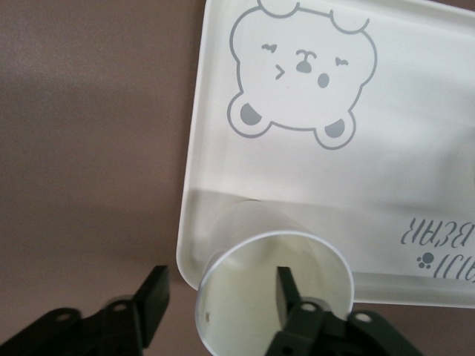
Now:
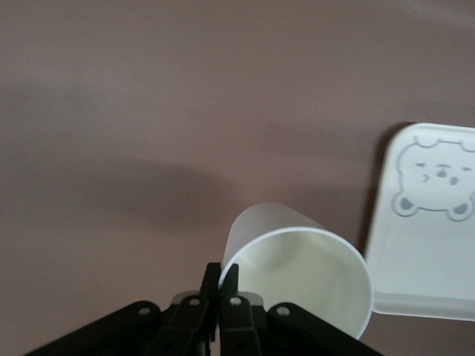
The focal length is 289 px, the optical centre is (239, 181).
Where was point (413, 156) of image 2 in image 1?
[257, 31]
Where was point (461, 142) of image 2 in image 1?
[331, 14]
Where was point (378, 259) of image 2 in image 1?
[212, 209]
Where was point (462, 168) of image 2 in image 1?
[335, 60]
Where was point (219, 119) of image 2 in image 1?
out of view
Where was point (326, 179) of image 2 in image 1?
[111, 62]
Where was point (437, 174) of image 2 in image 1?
[297, 67]
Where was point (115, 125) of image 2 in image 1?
out of view
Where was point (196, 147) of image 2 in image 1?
out of view
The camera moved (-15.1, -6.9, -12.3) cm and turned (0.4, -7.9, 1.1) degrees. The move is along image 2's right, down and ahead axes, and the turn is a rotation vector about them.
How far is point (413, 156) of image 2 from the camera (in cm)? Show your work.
Same point in image 1: (257, 31)
Lens distortion: small
With the camera's turn undone = (257, 31) rotated by (-0.4, 7.9, -1.1) degrees = (295, 30)
Parallax in y = 30 - 156 = -126 px
Pixels from centre = 30 - 181 = -151 px
Depth = (focal length * move down - pixels from centre * move ahead) / parallax = (289 * (-6.9) - (-151) * (-12.3)) / (-126) = (-1994.1 - 1857.3) / (-126) = -3851.4 / (-126) = 30.6 cm
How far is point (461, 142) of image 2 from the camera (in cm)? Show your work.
Same point in image 1: (331, 14)
Lens distortion: small
With the camera's turn undone = (331, 14) rotated by (-0.4, 7.9, -1.1) degrees = (373, 5)
Parallax in y = 5 - 142 = -137 px
Pixels from centre = 5 - 181 = -176 px
Depth = (focal length * move down - pixels from centre * move ahead) / parallax = (289 * (-6.9) - (-176) * (-12.3)) / (-137) = (-1994.1 - 2164.8) / (-137) = -4158.9 / (-137) = 30.4 cm
